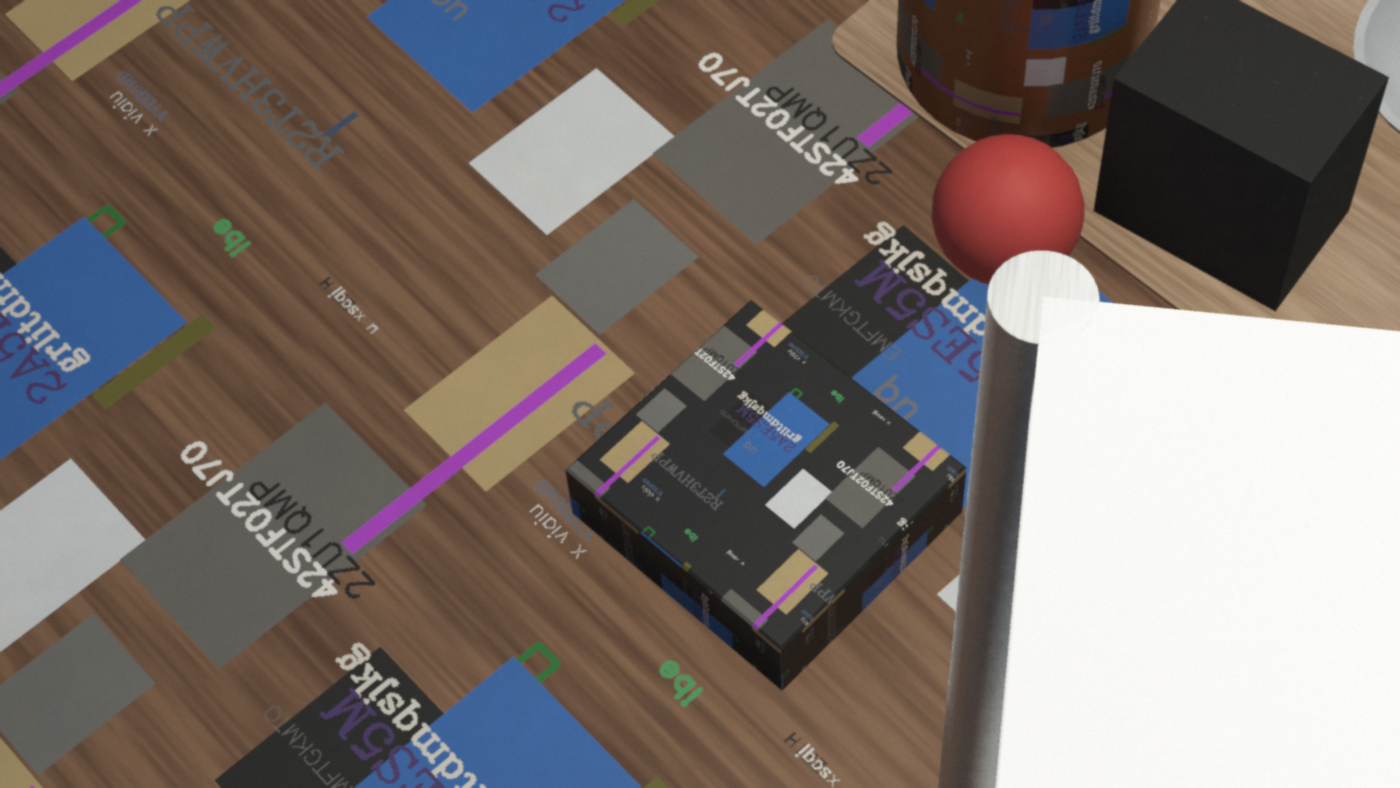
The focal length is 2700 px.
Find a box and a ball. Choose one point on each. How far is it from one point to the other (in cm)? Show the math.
Box: pixel (766, 492), depth ≈ 74.7 cm
Ball: pixel (1005, 204), depth ≈ 77.3 cm
Offset across the image ≈ 10.7 cm
Depth offset = 77.3 - 74.7 = 2.6 cm
Total distance = sqrt(offset across the image^2 + depth offset^2) = sqrt(10.7^2 + 2.6^2) = 11.0 cm
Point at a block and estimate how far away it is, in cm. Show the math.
Pixel: (1236, 144)
Opposite edges: (1172, 254), (1293, 28)
Apparent size = sqrt((1293 - 1172)^2 + (254 - 28)^2) = 256 px
Actual size ≈ 7.8 cm
Depth = focal length * actual size / apparent size = 2700 * 7.8 / 256 = 82.3 cm
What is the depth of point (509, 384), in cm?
80.0
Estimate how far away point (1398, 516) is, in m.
0.420
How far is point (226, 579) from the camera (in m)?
0.770
